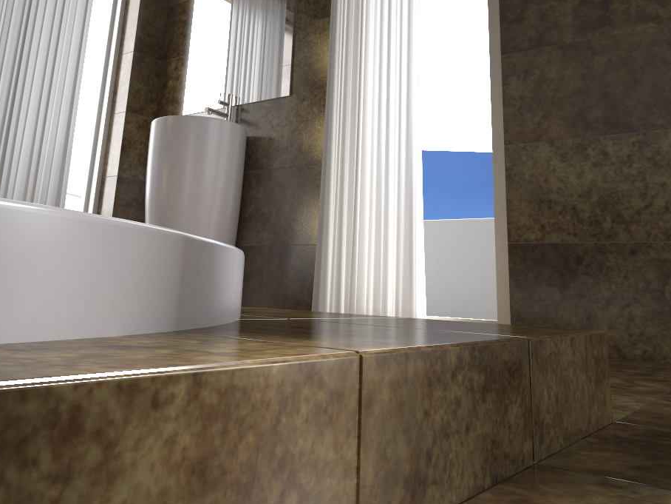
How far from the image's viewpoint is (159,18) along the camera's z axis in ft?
11.8

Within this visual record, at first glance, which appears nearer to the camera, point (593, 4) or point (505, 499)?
point (505, 499)

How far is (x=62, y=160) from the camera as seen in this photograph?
3.07 m

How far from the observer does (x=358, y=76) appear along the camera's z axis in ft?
8.99

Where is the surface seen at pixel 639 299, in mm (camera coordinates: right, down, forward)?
(948, 139, 2096)

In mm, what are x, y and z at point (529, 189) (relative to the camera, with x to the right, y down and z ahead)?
(694, -224, 2308)

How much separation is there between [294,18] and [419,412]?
280 cm

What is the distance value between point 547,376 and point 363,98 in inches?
82.0

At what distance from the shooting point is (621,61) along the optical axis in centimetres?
213

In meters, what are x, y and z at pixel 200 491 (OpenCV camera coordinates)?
(-0.07, 0.11, 0.35)

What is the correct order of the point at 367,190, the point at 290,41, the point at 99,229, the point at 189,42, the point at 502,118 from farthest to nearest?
the point at 189,42 → the point at 290,41 → the point at 367,190 → the point at 502,118 → the point at 99,229

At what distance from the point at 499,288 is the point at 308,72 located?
1.30m

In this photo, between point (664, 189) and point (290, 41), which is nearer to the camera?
point (664, 189)

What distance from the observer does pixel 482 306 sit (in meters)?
5.12

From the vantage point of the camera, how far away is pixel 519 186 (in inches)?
91.8

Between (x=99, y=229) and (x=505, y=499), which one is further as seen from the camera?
(x=505, y=499)

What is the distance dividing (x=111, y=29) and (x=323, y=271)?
2.03 m

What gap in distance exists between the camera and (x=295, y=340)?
0.54m

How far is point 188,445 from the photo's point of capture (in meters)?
0.34

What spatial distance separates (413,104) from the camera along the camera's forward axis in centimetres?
256

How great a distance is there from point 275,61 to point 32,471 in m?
2.98

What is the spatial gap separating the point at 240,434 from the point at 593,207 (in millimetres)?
2044

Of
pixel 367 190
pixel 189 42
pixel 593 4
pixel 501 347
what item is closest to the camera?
pixel 501 347
